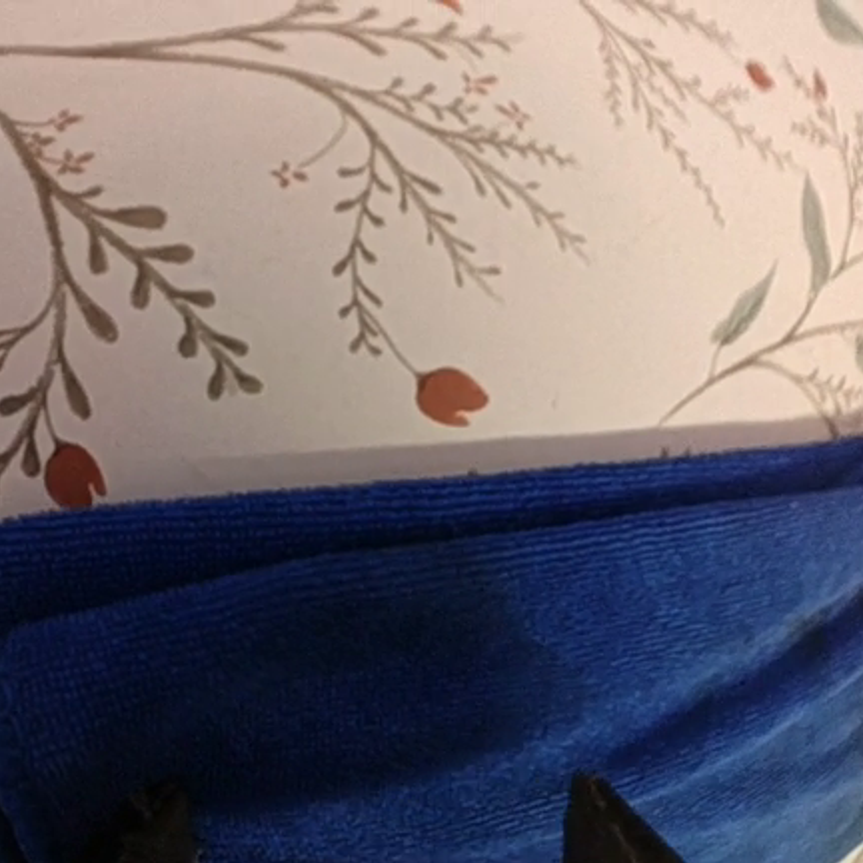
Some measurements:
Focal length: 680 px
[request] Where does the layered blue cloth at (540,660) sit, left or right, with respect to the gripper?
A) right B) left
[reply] A)
